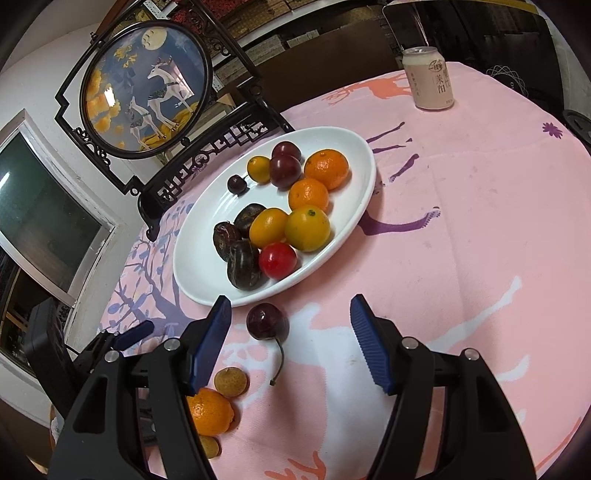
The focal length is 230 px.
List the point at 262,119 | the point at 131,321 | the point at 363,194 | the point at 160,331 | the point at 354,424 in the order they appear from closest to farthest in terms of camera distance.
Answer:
the point at 354,424
the point at 363,194
the point at 160,331
the point at 131,321
the point at 262,119

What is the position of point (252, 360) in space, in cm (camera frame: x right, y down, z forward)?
(-3.2, 9.5, 16.2)

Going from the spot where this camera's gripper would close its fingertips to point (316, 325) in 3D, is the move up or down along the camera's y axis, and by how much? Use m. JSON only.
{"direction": "down", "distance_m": 0.024}

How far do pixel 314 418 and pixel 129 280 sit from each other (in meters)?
0.475

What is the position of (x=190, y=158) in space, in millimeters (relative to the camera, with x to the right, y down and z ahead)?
(-220, -178, 436)

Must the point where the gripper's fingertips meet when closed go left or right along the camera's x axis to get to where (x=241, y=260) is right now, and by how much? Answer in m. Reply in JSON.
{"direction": "left", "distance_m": 0.041}

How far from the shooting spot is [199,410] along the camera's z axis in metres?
0.118

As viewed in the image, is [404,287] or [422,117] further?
[422,117]

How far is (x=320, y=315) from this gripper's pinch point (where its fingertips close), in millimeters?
40

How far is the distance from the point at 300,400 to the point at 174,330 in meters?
0.179

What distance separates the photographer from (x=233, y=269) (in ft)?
0.610

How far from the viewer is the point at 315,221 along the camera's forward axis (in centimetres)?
16.6

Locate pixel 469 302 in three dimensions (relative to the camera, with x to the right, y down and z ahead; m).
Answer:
(0.110, 0.038, 0.105)

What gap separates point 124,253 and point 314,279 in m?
1.354

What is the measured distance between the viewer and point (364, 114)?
309 mm

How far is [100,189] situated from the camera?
3.135 ft

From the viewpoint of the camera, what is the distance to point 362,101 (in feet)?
1.128

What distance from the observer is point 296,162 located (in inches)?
9.74

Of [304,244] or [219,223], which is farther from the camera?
[219,223]

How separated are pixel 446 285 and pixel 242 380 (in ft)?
0.516

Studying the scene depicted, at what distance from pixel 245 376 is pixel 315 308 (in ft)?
0.249

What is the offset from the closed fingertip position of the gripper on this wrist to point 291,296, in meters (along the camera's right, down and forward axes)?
(-0.002, 0.009, 0.052)

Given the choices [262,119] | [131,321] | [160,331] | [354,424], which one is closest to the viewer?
[354,424]

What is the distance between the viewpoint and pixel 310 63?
2.613 feet

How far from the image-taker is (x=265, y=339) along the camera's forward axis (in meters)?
0.168

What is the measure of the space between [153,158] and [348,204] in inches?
60.81
